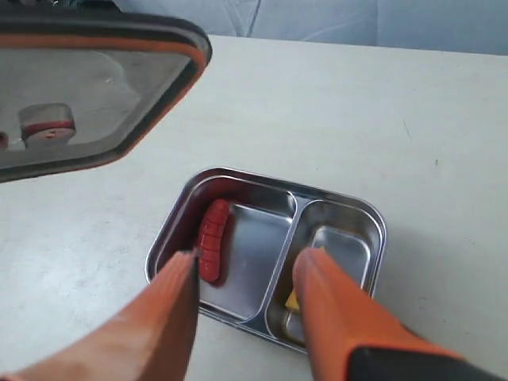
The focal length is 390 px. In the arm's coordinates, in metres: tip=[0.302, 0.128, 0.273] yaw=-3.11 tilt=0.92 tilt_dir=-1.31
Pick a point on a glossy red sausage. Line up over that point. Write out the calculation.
Glossy red sausage: pixel (214, 221)
Where the gripper would land: (334, 364)
Offset right in the image ~ -0.116 m
Offset up in the image ~ 0.145 m
Image right, in the arm's axes = (cos(yaw), sin(yaw)) = (cos(-3.11), sin(-3.11)) = (-1.000, -0.032)
Image up, in the arm's axes = (-sin(yaw), cos(yaw)) = (0.032, -1.000)
Move = offset right * image right + offset up * image up = -0.116 * (-1.000, -0.032) + 0.145 * (0.032, -1.000) = (0.121, -0.141) m
New position = tip + move = (0.302, 0.128) + (0.121, -0.141) = (0.423, -0.013) m
Distance to move = sqrt(0.121**2 + (-0.141)**2) = 0.186 m
Lined up before moving (within 0.02 m)? 0.186 >= 0.02, so no
